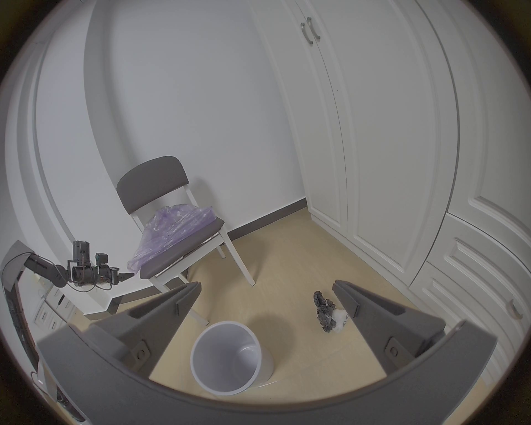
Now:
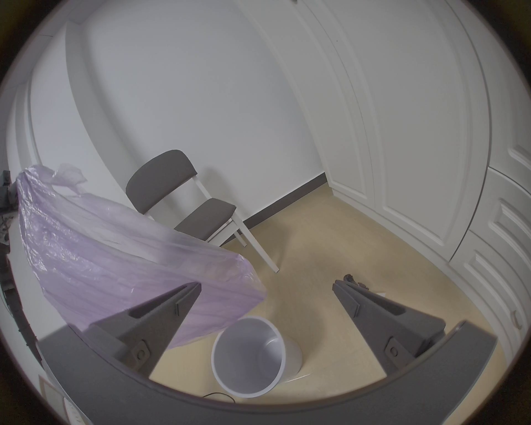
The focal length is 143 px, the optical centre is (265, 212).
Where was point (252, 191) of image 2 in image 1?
[237, 207]
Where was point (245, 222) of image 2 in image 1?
[228, 235]
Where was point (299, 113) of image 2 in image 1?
[290, 140]
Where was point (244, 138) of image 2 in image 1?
[237, 156]
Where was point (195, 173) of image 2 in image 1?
[187, 182]
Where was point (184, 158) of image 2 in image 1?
[179, 165]
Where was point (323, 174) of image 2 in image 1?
[304, 199]
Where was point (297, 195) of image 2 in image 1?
[278, 215]
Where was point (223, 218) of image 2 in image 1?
[210, 231]
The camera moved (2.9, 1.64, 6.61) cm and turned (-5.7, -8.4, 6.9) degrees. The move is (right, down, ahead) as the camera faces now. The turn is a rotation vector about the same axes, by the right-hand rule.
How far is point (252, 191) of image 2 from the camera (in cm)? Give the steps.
Same point in image 1: (237, 207)
Lens distortion: small
Without the rotation = (237, 207) rotated by (5.7, 8.4, -6.9) degrees = (257, 195)
Parallax in x = 257 - 252 = 5 px, too small to triangulate
Depth by eye ≈ 104.3 cm
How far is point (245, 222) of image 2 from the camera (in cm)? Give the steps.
Same point in image 1: (228, 235)
Lens distortion: small
Without the rotation = (228, 235) rotated by (5.7, 8.4, -6.9) degrees = (252, 223)
Parallax in x = 252 - 245 = 7 px, too small to triangulate
Depth by eye ≈ 112.7 cm
